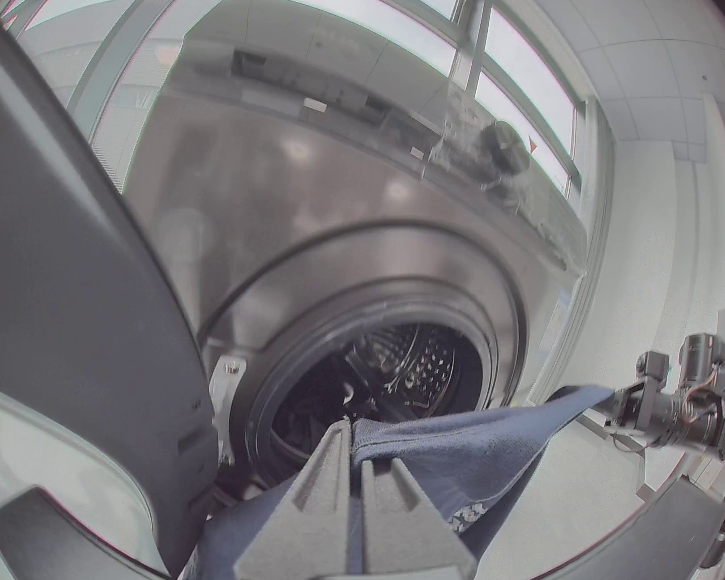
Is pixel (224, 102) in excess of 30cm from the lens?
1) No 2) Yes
1

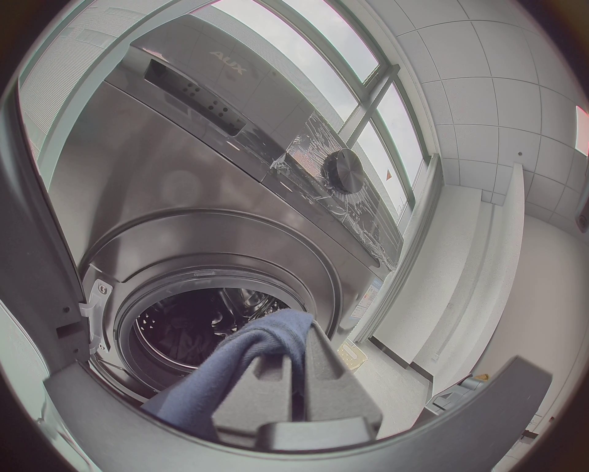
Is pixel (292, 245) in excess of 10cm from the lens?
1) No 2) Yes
2

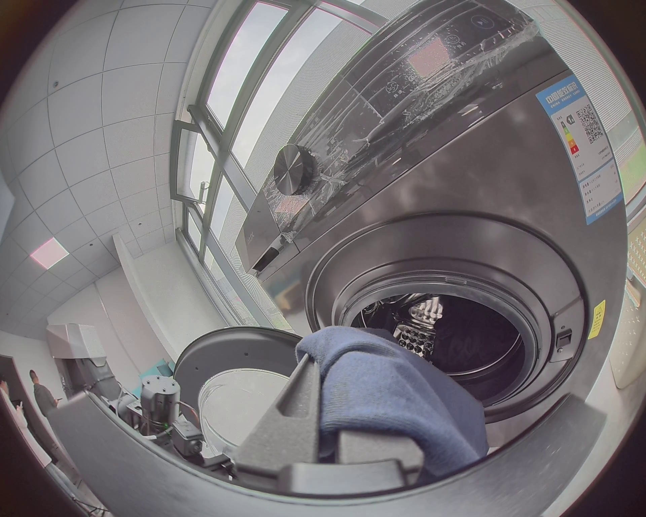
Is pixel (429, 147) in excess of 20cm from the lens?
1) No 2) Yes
1

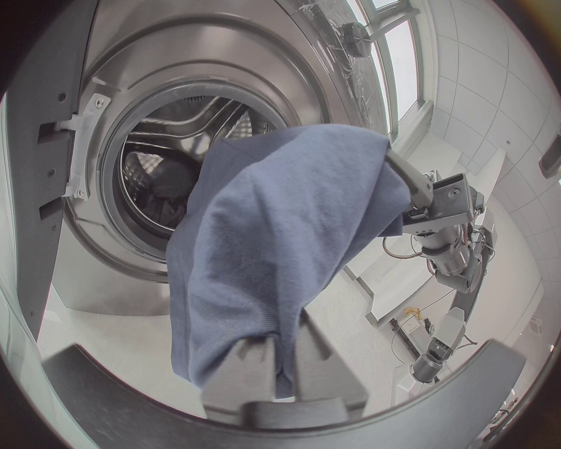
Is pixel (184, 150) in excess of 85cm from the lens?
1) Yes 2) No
2

